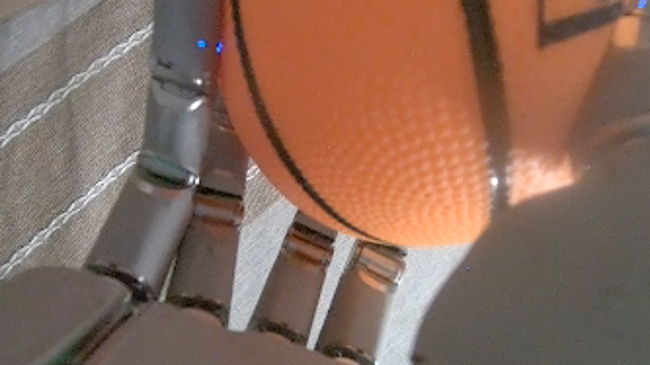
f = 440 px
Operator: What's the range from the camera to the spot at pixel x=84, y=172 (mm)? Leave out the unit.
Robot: 548
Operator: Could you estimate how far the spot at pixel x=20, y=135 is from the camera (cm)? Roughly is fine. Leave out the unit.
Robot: 52
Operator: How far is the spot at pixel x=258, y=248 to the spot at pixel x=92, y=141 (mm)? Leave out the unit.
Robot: 253
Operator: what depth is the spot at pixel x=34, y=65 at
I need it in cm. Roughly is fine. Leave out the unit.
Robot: 52
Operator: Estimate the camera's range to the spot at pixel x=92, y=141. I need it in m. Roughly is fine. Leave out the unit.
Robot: 0.55
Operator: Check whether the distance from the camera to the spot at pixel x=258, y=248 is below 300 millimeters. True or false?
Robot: false
